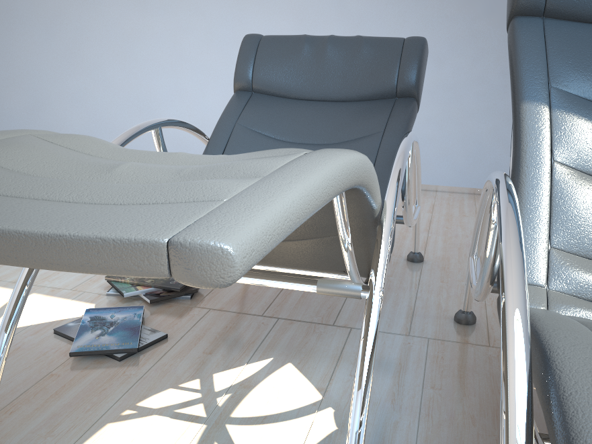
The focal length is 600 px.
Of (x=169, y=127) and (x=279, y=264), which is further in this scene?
(x=169, y=127)

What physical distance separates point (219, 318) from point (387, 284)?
2.33 ft

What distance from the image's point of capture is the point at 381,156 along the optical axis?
1912mm

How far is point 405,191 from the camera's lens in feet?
5.69

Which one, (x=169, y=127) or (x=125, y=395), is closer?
(x=125, y=395)

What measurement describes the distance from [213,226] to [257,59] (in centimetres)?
184

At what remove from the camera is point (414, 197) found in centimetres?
231

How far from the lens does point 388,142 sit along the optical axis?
6.41ft

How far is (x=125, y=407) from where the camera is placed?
1.51 m

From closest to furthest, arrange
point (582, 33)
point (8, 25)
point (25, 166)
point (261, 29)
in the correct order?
1. point (25, 166)
2. point (582, 33)
3. point (261, 29)
4. point (8, 25)

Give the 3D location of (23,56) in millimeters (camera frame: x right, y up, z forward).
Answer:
(-2132, 1292, 4655)

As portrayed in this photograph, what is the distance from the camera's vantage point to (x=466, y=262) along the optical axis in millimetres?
2637

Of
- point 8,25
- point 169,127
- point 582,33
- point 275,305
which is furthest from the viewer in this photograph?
point 8,25

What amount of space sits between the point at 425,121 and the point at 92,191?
136 inches

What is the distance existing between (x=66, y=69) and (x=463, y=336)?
3.84 m

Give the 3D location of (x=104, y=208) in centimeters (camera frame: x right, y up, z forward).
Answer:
(-23, 2, 71)

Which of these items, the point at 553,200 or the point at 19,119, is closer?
the point at 553,200

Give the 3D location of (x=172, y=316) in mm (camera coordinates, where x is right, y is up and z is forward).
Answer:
(-419, -321, 2031)

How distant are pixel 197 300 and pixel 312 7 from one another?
255 centimetres

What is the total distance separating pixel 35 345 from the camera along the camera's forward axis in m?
1.81

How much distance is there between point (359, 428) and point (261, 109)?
4.68 ft

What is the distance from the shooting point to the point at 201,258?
57 centimetres

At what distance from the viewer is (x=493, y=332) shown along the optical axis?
77.4 inches
